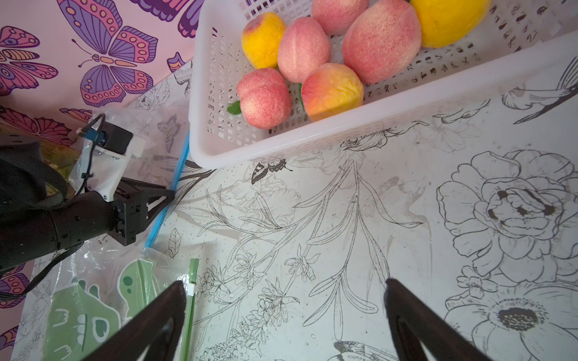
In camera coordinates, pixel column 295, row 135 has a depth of 6.6 inches.
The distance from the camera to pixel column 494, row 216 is 7.1 inches.
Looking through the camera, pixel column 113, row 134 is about 10.5 inches away.
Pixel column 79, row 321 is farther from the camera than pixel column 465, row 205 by 6.9 inches.
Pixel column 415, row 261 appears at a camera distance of 7.7 inches.
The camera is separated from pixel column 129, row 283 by 12.4 inches.
